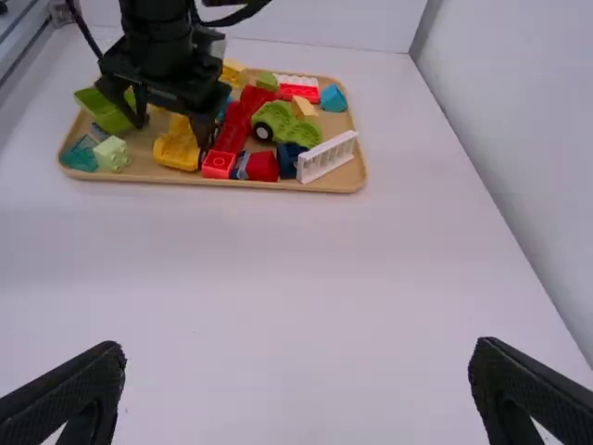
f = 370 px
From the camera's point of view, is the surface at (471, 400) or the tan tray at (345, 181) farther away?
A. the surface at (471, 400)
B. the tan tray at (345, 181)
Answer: B.
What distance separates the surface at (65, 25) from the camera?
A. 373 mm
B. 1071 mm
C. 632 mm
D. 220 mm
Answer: C.
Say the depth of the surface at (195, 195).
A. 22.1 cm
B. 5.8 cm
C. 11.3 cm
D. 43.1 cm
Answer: D.
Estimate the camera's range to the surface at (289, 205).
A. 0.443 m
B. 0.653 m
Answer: A.
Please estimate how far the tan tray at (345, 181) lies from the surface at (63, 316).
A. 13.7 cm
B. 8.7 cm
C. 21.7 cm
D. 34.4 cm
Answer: D.
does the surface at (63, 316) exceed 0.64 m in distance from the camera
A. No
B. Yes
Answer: A.
